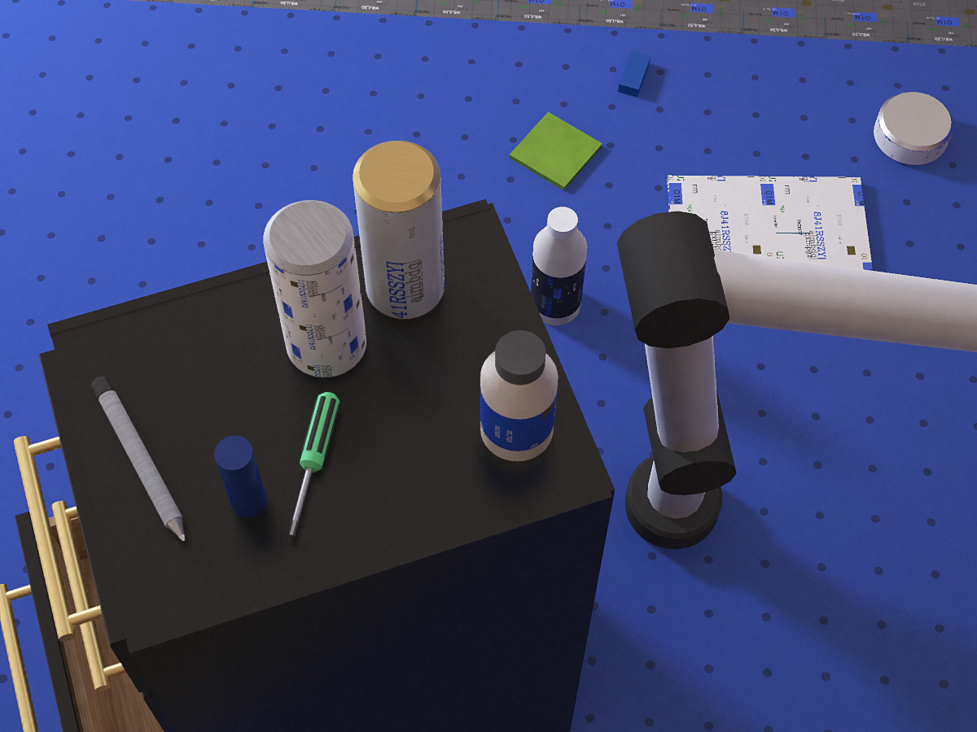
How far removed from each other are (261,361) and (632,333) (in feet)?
2.348

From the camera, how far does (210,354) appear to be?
1032 mm

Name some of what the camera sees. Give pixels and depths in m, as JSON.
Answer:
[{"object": "can", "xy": [317, 287], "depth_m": 0.922}]

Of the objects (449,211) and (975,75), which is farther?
(975,75)

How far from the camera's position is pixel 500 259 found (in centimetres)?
106.9

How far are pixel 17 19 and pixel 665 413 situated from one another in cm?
101.2

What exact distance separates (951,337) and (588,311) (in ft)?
1.691

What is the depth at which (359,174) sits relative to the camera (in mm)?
939

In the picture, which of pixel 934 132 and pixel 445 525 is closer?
pixel 445 525

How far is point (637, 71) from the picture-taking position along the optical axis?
1832 mm

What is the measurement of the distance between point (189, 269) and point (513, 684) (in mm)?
678

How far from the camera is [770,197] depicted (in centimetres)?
175.1

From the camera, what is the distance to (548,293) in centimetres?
162.7

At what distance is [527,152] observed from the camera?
1.783 meters

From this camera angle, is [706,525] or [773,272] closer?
[773,272]

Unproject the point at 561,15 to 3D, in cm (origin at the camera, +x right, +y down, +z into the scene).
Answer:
(13.4, -64.6, 286.9)

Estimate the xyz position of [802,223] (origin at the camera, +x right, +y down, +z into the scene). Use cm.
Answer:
(34.9, -15.9, 173.4)

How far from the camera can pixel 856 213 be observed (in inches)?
68.53
